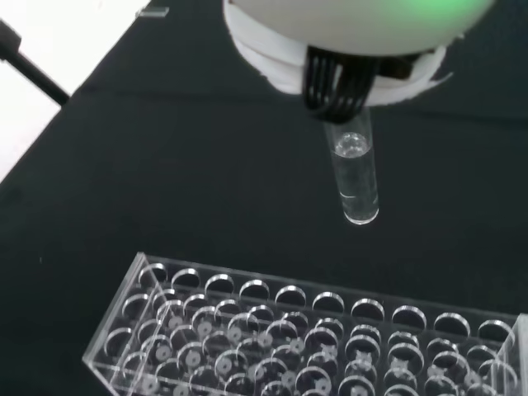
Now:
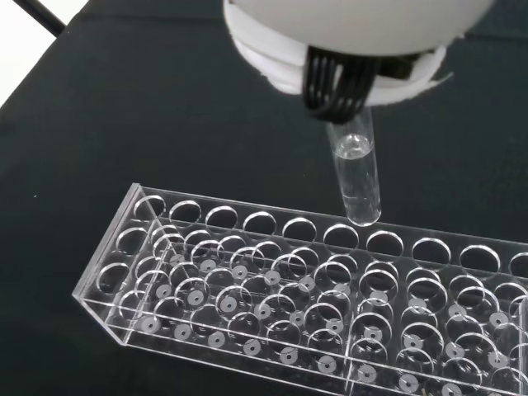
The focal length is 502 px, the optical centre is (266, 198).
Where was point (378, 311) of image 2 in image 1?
[363, 374]
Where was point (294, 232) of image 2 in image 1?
[286, 299]
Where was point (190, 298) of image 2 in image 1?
[188, 358]
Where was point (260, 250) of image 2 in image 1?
[254, 315]
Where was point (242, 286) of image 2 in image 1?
[237, 350]
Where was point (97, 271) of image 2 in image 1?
[105, 336]
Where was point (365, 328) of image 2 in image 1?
[352, 389]
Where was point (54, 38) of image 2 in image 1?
[59, 107]
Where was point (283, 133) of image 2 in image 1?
[274, 201]
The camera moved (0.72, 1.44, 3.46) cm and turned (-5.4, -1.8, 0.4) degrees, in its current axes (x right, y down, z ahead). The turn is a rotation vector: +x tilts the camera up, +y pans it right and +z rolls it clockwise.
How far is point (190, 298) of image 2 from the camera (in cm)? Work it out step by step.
Same point in image 1: (188, 358)
Lens distortion: small
With the camera's turn undone = (188, 358) rotated by (5.4, 1.8, -0.4) degrees = (207, 307)
Shift in x = 207 - 190 = 17 px
Pixels from centre = 207 - 266 = -59 px
Depth = (focal length * move right - pixels from centre * move ahead) / shift = (502 * 0.72 - (-59) * 3.46) / 17 = (361.44 - (-204.14)) / 17 = 565.58 / 17 = 33.3 cm
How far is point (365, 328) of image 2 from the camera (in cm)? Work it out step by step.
Same point in image 1: (352, 389)
Lens distortion: small
With the camera's turn undone = (352, 389) rotated by (5.4, 1.8, -0.4) degrees = (367, 337)
Shift in y = 337 - 328 = 9 px, too small to triangulate
Depth by eye: about 30.5 cm
